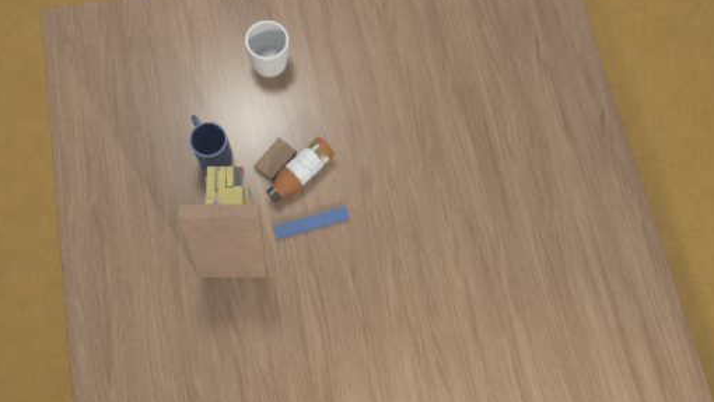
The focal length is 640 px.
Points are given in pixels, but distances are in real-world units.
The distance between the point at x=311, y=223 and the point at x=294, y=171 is 10 centimetres.
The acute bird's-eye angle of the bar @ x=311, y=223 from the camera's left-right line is 17°.
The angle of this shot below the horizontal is 75°.
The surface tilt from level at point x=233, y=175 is 0°.
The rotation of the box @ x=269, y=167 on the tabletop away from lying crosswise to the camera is 52°.
